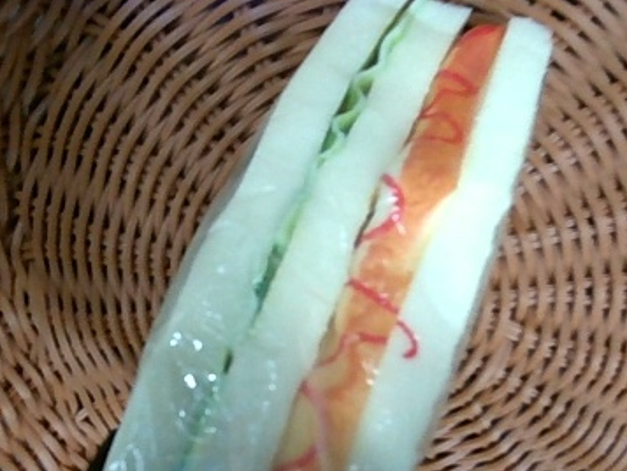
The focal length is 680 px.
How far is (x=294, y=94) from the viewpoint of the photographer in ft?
0.474

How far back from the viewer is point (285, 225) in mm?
128

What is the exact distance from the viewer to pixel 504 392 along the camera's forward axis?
202 millimetres

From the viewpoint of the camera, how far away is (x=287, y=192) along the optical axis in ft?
0.431

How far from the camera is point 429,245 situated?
126mm

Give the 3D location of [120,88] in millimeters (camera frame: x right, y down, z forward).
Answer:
(-55, -42, 194)

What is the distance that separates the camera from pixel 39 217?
0.671 ft

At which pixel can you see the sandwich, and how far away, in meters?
(352, 289), 0.122 meters

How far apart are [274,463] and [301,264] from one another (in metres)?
0.035

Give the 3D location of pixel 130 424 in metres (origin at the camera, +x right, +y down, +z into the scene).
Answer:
(-0.032, 0.033, 0.116)

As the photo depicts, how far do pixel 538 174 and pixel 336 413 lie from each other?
102 millimetres

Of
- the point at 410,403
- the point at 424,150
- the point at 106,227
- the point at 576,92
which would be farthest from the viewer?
the point at 106,227

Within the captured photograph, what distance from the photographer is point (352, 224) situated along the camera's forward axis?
12.7 cm

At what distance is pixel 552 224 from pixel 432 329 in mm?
85

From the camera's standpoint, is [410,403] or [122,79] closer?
[410,403]

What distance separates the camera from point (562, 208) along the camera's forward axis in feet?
0.618

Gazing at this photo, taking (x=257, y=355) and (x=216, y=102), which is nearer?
(x=257, y=355)

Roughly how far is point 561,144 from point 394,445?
0.107 m
